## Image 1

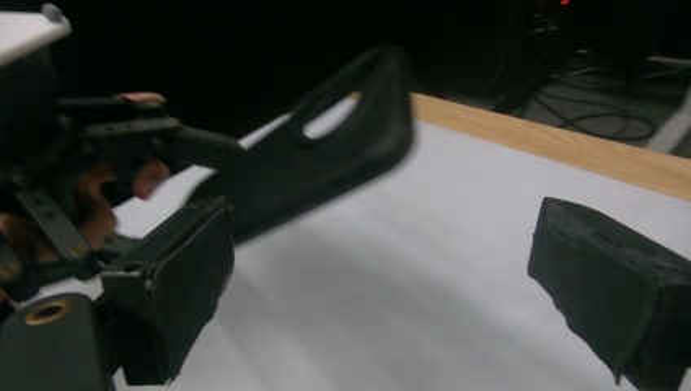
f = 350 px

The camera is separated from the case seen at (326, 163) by 13.5 cm.
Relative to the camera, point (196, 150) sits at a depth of 21.6 cm.
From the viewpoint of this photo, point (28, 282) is 14.9 cm away.
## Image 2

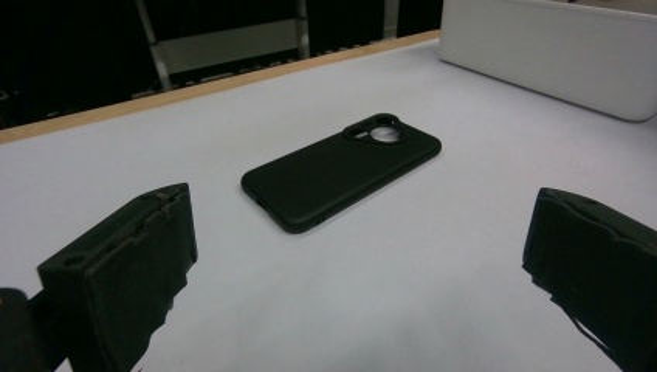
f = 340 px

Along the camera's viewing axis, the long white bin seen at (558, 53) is 35.3 cm out.
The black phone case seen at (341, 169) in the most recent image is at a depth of 26.1 cm.
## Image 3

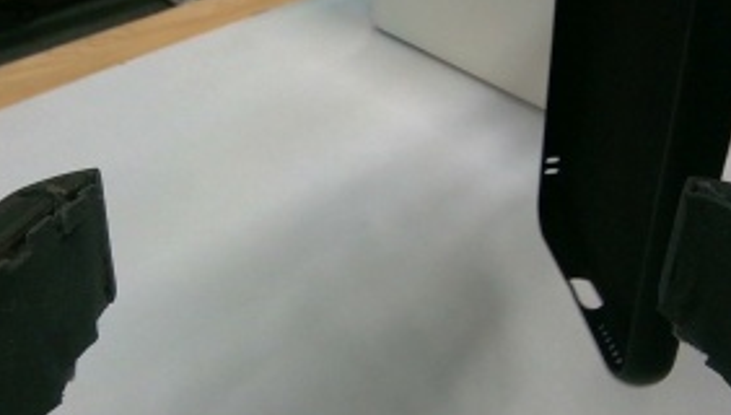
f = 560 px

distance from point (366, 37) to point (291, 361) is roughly 28.4 cm
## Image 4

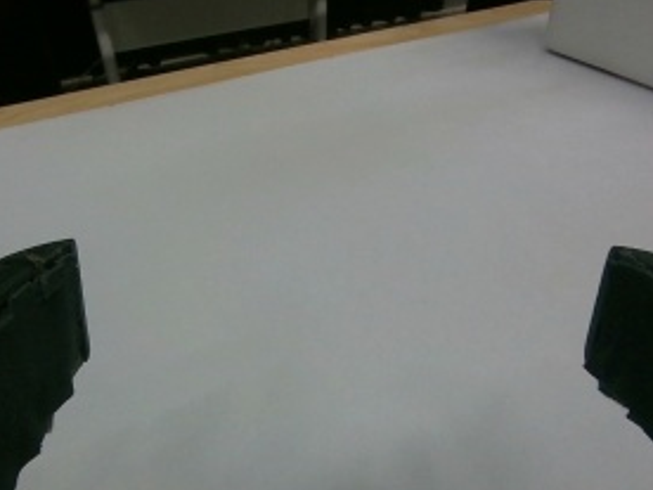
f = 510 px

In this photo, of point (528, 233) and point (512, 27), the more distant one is point (512, 27).
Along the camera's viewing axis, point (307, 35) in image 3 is 43.4 cm out.
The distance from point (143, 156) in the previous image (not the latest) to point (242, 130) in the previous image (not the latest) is 6.1 cm.
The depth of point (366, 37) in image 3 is 43.5 cm.
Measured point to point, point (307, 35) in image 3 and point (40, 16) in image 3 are 172.8 cm apart.
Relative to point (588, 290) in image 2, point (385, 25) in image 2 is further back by 254.8 cm.
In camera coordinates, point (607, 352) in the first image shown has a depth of 7.1 cm.
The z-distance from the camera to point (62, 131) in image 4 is 34.8 cm.
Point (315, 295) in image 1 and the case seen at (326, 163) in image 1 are 20.5 cm apart.
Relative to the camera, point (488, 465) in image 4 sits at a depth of 17.1 cm.
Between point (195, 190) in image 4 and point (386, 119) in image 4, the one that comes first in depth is point (195, 190) in image 4.
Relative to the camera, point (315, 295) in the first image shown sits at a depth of 31.3 cm.
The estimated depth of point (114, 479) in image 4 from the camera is 16.0 cm.
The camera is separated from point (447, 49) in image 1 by 143.1 cm.
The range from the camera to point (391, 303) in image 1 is 29.2 cm.
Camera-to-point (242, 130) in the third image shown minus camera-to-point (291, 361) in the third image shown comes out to 10.9 cm.
